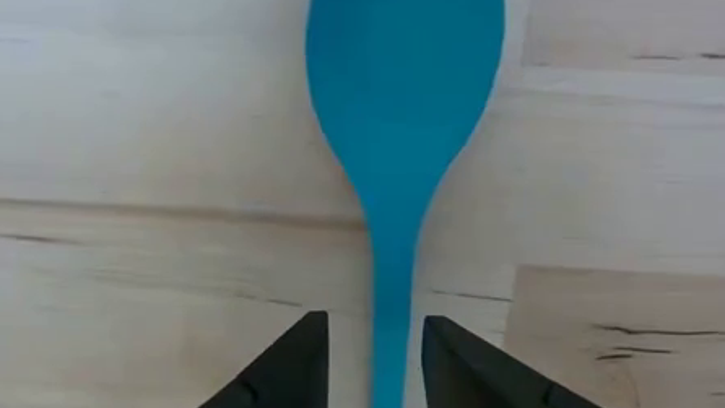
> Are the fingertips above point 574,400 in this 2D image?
yes
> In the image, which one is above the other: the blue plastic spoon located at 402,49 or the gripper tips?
the blue plastic spoon located at 402,49
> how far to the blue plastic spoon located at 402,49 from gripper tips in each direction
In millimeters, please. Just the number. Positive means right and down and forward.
4, -56, 15
